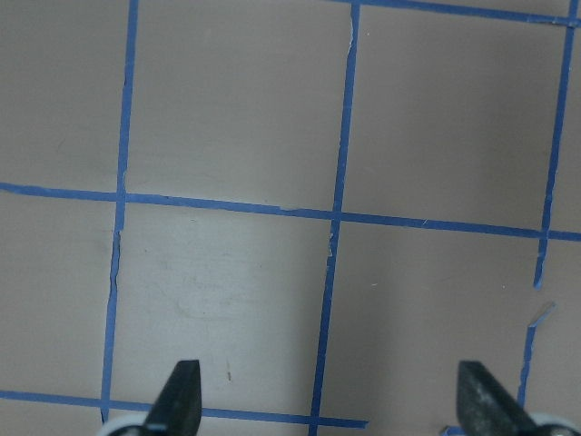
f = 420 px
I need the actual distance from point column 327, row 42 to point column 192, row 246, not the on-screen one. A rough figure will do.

About 27 centimetres

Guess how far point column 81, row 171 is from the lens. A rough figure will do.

About 46 centimetres

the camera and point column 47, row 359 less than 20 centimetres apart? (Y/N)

N

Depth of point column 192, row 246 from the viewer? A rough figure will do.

About 47 centimetres

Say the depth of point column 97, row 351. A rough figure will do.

About 47 centimetres

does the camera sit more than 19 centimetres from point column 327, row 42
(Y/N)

Y

